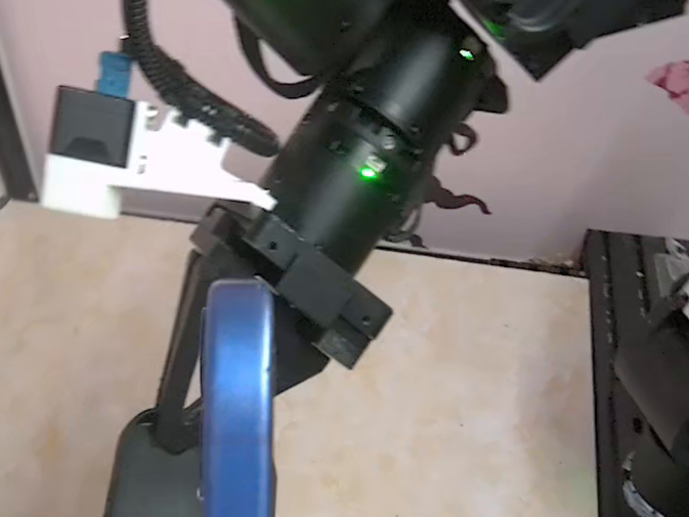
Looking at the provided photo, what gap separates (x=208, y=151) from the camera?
0.910 feet

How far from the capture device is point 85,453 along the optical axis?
549 mm

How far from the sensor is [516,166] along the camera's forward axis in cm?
77.0

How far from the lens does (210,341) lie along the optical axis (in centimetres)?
7.3

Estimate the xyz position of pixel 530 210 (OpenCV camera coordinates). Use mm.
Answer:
(192, -48, 795)

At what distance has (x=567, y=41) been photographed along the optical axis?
10.54 inches

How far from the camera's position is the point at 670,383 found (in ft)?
1.511

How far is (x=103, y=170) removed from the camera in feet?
0.830

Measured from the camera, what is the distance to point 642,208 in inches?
30.27

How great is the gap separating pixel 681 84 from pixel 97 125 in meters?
0.601

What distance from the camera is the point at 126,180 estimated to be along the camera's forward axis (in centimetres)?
25.5

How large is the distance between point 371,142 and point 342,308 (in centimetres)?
6.4

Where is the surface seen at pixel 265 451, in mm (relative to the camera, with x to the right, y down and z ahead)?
(-9, 19, 72)

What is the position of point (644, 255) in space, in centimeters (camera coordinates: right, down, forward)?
(29.2, -0.2, 76.0)
